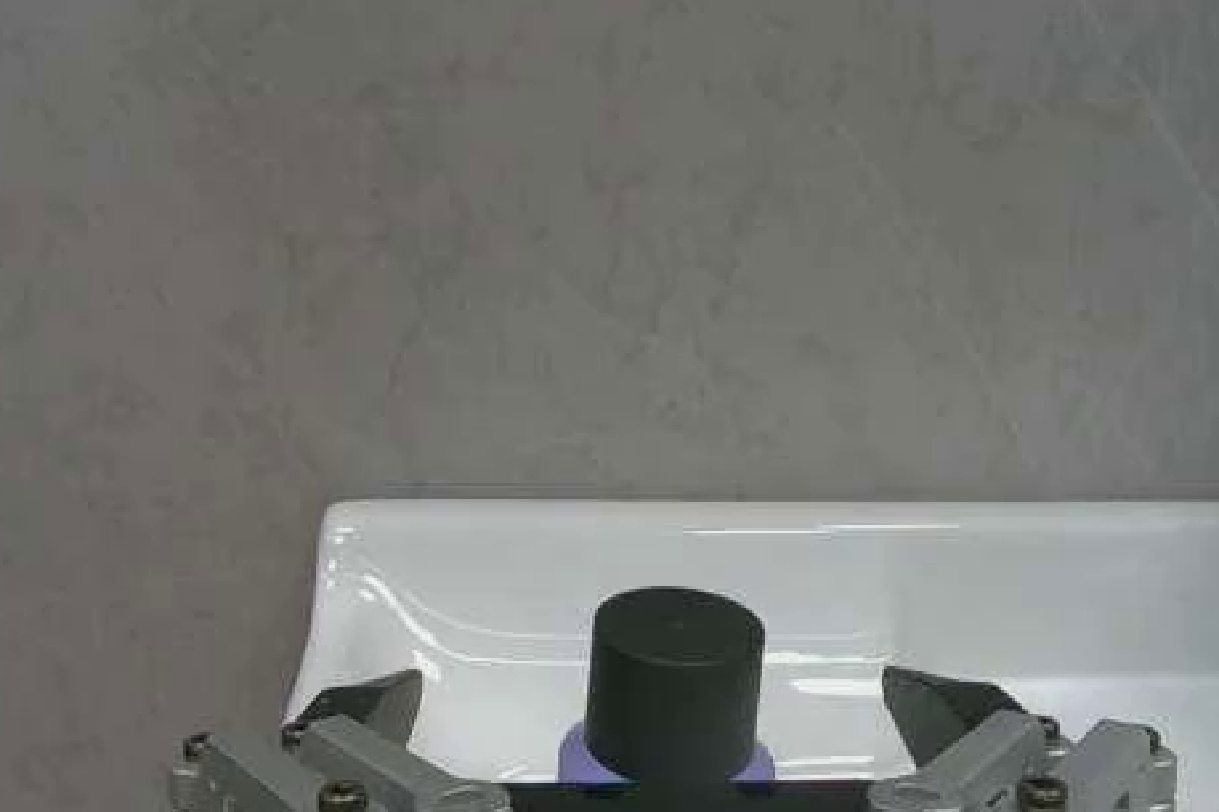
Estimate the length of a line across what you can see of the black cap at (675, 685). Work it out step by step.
Physical size ~ 3.3 cm
Opposite edges: (588, 678), (757, 692)
Apparent size = sqrt((757 - 588)**2 + (692 - 678)**2) = 170 px
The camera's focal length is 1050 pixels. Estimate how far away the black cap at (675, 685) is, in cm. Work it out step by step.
Depth = focal length * physical size / apparent size = 1050 * 3.3 / 170 = 20.4 cm
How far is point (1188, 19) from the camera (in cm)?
37.0
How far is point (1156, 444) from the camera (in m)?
0.426
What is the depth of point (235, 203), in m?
0.361
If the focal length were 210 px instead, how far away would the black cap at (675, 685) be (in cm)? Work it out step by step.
Depth = focal length * physical size / apparent size = 210 * 3.3 / 170 = 4.1 cm
